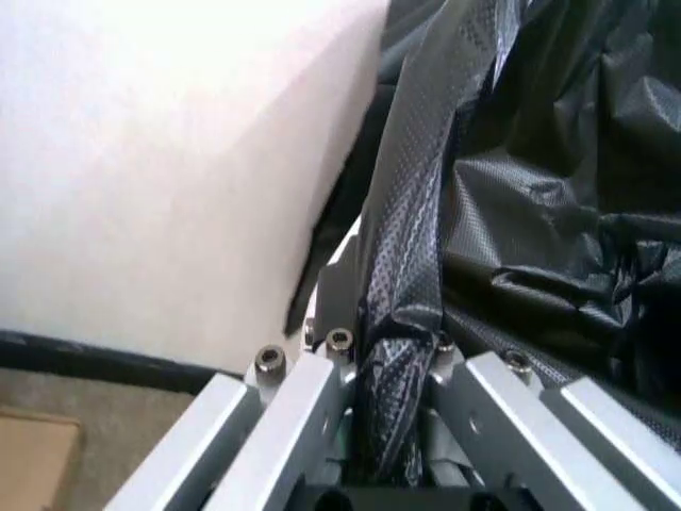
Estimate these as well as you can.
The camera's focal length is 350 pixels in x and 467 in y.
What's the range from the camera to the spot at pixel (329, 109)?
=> 34.0 cm
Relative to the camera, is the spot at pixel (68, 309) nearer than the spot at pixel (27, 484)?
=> no
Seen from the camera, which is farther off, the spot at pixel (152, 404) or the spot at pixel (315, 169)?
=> the spot at pixel (152, 404)
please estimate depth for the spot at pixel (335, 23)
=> 29.9 cm
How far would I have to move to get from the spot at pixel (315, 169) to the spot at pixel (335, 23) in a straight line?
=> 11.1 cm
